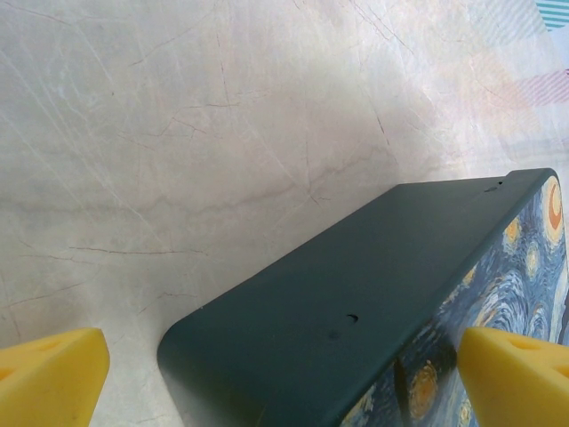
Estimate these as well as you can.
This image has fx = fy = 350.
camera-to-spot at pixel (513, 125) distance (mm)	335
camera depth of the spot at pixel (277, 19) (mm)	151
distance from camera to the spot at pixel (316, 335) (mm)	87
